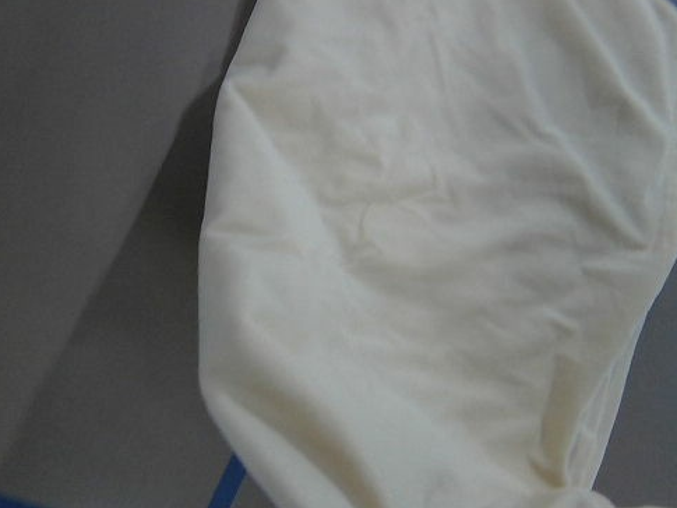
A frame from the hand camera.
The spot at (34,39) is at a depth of 246 millimetres.
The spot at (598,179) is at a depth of 370 millimetres.
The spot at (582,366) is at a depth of 362 millimetres.
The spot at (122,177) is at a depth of 262 millimetres.
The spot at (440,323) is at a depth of 317 millimetres.
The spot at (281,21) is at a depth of 277 millimetres.
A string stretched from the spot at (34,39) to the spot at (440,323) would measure 214 millimetres.
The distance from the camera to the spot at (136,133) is 264 millimetres.
